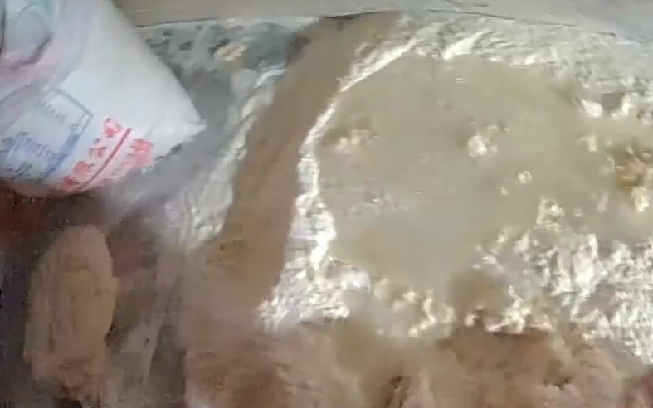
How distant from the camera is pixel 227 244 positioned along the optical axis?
1.952 ft

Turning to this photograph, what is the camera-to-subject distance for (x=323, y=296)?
491 mm

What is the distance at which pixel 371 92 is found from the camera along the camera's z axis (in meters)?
0.533

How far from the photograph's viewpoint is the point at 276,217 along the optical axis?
57.7 centimetres

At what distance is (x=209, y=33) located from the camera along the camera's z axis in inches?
27.65

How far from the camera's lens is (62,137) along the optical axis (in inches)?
21.30

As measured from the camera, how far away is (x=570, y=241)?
1.428 feet

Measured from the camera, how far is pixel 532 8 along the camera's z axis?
18.60 inches
